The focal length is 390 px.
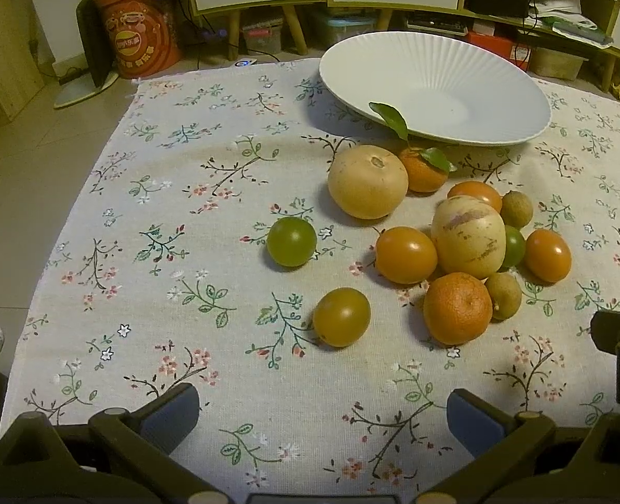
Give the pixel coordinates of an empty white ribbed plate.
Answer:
(469,70)

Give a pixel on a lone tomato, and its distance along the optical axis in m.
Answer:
(340, 318), 0.191 m

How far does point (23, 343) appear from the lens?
208 mm

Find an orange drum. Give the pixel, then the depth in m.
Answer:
(137, 30), 1.027 m

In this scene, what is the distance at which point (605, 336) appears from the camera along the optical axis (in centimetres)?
12.9

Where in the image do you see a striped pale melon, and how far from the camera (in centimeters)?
(469, 236), 19.5 centimeters

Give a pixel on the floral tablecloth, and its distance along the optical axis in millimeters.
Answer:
[179, 268], 241 millimeters

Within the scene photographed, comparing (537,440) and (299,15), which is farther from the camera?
(299,15)

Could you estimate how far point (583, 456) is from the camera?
0.058m

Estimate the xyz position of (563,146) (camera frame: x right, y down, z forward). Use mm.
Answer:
(242, -111, 308)

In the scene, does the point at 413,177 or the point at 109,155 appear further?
the point at 109,155

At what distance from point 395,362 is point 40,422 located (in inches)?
6.66

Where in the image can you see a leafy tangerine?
(421, 170)

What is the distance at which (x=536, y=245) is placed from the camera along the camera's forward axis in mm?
218

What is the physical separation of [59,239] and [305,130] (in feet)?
0.702

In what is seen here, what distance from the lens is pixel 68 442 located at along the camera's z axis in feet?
0.244

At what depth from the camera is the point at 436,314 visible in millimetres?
186

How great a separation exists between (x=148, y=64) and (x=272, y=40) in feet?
1.405

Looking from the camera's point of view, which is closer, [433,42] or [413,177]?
[413,177]

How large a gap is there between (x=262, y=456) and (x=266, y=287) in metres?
0.099

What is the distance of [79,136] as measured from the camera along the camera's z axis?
0.993m

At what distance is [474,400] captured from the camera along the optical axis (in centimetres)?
11.6

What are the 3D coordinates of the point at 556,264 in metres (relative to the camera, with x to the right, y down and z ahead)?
(0.156, 0.004, 0.210)
